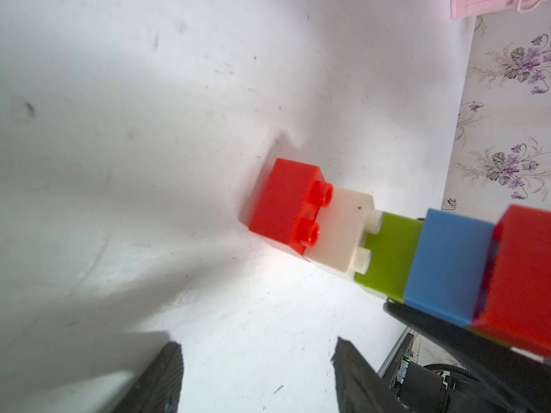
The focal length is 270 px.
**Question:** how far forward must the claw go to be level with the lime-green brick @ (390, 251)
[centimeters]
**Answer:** 2.2 cm.

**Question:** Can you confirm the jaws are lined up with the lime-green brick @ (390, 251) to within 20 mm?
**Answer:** No.

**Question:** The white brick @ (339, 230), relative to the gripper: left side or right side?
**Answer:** Right.

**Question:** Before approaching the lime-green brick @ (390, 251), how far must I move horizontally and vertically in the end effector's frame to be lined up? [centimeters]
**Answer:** Right: 5.0 cm / up: 2.5 cm.

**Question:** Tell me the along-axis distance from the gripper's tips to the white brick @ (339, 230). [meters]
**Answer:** 0.027 m.

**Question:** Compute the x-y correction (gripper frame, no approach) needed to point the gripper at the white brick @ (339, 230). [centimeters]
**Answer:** Right: 3.1 cm / up: 3.0 cm.

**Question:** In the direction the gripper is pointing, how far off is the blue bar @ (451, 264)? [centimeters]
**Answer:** 0.8 cm.

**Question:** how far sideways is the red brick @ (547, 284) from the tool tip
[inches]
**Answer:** Right: 3.0 in.

